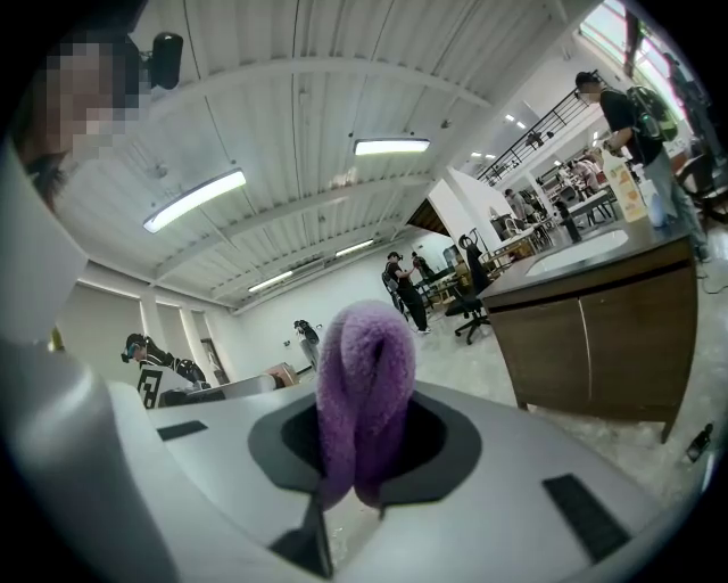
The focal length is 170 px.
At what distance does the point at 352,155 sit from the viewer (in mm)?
2072

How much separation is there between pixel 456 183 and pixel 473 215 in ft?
2.379

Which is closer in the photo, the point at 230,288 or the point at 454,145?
the point at 454,145

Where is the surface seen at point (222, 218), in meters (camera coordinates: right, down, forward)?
(-2.025, -1.023, 1.873)

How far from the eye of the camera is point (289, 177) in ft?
6.318

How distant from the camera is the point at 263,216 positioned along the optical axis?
2.247m

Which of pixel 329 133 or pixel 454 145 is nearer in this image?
pixel 329 133

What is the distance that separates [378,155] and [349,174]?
21.42 inches

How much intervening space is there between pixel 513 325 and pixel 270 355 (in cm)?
556.9

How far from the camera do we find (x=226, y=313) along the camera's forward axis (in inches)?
159.78

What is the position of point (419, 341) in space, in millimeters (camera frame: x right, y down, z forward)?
(917, 882, 2909)

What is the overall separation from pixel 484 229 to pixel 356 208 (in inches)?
103.98

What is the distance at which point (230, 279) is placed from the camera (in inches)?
135.04

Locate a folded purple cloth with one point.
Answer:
(365, 366)

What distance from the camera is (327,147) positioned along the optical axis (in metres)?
1.758

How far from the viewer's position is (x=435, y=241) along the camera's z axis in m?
5.404

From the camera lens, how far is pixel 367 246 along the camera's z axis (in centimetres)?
530.5

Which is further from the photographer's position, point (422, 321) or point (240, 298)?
point (240, 298)
